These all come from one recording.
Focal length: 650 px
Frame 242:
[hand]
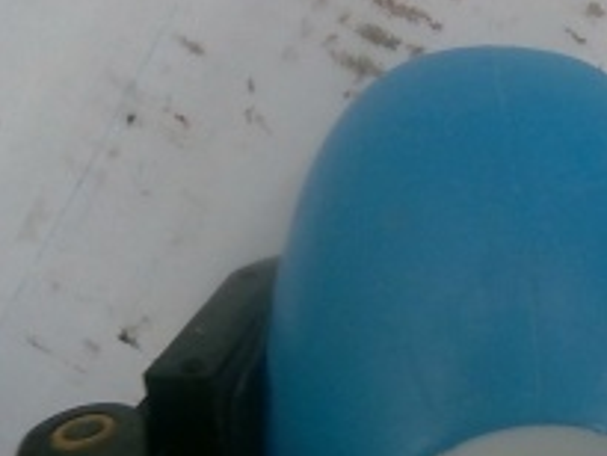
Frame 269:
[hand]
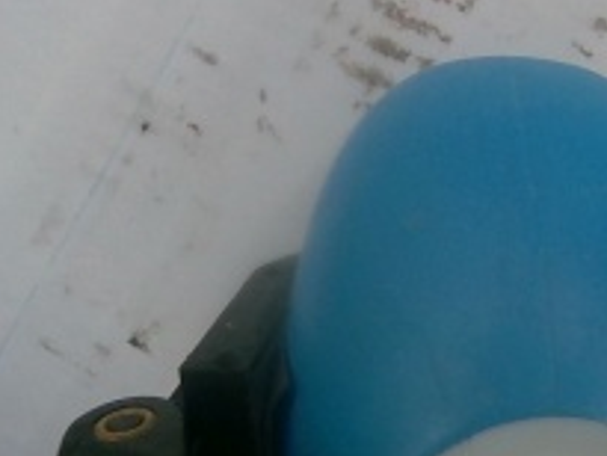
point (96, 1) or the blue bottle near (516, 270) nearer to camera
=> The blue bottle near (516, 270).
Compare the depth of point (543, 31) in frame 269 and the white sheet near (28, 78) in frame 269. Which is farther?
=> The white sheet near (28, 78) in frame 269 sits farther back.
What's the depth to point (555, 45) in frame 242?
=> Around 20.4 centimeters.
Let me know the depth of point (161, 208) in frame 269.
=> About 23.8 centimeters.
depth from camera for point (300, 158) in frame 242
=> 22.3 centimeters, roughly.
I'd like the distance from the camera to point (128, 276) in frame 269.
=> Roughly 24.3 centimeters.
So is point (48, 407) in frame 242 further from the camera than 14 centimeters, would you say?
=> yes
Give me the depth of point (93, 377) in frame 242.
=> Maybe 24.7 centimeters.
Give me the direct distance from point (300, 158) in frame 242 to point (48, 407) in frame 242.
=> Best guess: 12.9 centimeters.
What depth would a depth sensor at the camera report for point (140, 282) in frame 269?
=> It's 24.2 centimeters away.
